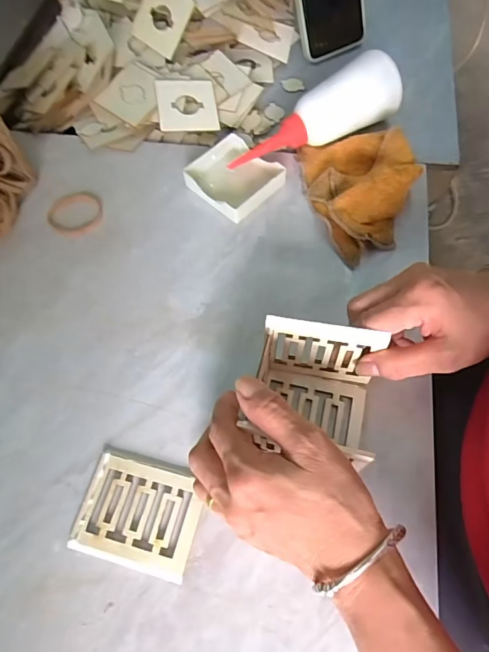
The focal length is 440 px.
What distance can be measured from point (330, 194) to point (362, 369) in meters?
0.187

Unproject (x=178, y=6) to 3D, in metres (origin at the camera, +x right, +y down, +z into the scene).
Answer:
(-0.074, -0.358, 0.489)

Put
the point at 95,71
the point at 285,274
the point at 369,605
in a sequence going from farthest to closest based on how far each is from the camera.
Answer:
the point at 95,71, the point at 285,274, the point at 369,605

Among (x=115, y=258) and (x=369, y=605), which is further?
(x=115, y=258)

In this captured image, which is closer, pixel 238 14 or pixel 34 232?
pixel 34 232

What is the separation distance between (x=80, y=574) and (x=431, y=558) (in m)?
0.228

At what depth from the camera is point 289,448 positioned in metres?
0.236

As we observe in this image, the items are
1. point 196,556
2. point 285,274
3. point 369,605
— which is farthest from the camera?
point 285,274

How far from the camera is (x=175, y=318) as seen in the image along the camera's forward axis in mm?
371

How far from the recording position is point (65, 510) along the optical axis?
30.7cm

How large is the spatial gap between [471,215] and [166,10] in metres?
1.043

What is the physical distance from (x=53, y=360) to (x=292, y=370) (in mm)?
196

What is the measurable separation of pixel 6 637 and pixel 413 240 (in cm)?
42.3

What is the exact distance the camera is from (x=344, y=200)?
1.270 ft

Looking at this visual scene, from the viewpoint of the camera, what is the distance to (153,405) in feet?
1.108

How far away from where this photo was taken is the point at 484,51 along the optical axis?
1.497m

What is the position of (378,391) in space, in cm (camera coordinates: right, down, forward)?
(10.2, 5.0, 33.4)

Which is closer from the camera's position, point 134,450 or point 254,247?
point 134,450

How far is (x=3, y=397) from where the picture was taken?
1.140ft

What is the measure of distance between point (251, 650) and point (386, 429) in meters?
0.168

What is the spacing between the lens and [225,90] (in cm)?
48.3

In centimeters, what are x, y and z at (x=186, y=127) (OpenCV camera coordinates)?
(-6.1, -20.8, 45.9)

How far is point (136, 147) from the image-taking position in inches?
18.52
